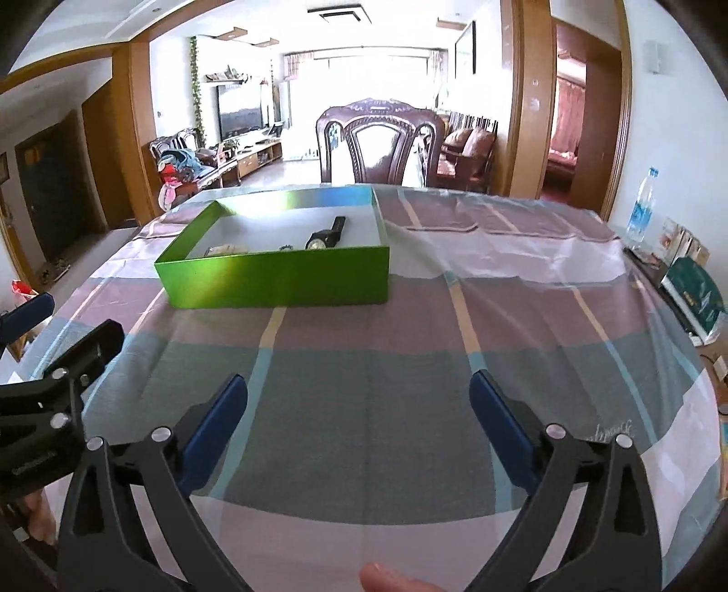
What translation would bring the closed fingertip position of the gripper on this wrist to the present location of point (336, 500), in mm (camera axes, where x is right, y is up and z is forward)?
(-17, -106, 29)

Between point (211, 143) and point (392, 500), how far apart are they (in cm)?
442.2

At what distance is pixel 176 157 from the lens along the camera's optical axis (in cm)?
230.7

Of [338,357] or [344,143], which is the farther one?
[344,143]

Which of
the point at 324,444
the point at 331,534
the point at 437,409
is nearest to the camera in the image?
the point at 331,534

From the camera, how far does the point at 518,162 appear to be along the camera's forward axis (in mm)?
1710

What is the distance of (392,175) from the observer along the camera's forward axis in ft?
3.02

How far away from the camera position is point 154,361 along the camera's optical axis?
0.25 m

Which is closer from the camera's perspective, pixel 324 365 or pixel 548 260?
pixel 324 365

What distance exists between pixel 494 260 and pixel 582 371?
214 mm

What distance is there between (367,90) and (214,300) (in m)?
5.72

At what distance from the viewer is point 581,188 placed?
2.21m

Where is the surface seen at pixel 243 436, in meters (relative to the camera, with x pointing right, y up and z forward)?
(-0.095, -0.114, 0.194)

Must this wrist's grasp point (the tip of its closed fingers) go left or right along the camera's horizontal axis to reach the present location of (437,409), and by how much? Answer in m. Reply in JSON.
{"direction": "right", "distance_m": 0.063}

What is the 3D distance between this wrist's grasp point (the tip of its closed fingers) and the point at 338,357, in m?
0.13

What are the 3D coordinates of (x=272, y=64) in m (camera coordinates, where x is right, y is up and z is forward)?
(-1.745, 4.618, 3.954)

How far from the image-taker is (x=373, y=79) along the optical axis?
4250mm

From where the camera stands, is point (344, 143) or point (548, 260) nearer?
point (548, 260)

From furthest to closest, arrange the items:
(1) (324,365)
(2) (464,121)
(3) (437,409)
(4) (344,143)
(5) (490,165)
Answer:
(2) (464,121), (5) (490,165), (4) (344,143), (1) (324,365), (3) (437,409)

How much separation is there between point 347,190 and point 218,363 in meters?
0.32

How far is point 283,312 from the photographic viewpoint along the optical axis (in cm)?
31.0

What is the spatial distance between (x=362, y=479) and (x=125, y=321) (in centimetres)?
36.8

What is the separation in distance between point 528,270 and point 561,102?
5.96m

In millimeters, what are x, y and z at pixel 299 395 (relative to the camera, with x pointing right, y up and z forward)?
(-52, -85, 229)

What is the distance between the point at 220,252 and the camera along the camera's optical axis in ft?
1.00

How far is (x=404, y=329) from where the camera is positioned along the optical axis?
287 mm

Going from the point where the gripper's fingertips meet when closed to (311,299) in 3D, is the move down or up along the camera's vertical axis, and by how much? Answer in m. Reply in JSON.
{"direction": "up", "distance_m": 0.033}
